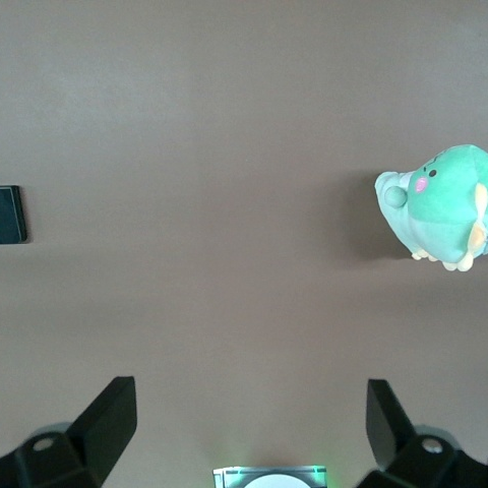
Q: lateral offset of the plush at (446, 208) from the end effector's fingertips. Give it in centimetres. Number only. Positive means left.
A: -18.1
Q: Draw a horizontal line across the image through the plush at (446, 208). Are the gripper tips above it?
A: no
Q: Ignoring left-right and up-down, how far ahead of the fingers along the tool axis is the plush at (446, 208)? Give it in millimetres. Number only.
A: 242
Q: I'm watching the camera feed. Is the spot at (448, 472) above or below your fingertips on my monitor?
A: below
